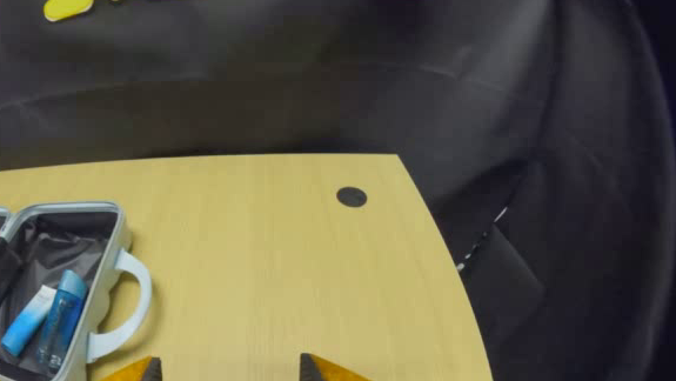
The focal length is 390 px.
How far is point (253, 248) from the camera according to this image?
21.41 inches

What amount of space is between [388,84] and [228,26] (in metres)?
0.32

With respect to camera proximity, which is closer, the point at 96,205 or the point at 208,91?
the point at 96,205

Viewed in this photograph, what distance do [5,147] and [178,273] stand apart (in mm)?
570

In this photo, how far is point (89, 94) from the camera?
627mm

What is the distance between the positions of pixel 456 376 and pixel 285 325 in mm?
229

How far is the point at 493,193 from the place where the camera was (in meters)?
0.98

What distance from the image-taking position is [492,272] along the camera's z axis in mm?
1038

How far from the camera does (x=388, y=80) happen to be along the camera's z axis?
0.74 meters

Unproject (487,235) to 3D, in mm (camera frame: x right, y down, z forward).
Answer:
(439, 128, 1054)

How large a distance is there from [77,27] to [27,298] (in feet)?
1.82

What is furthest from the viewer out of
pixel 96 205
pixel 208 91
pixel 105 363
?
pixel 208 91

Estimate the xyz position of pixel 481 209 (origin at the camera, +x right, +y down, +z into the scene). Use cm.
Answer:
(40.0, 4.6, 101.4)

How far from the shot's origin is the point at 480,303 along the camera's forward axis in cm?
106.6

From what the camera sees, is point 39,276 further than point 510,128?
No

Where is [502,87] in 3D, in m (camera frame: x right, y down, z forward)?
(0.382, -0.262, 0.786)

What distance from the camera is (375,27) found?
0.67 meters

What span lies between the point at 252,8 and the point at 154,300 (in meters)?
0.56

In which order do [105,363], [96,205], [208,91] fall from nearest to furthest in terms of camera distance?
[105,363]
[96,205]
[208,91]

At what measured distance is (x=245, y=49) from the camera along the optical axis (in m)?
0.65

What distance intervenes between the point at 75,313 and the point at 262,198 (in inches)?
14.87

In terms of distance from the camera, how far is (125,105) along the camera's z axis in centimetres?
66.4
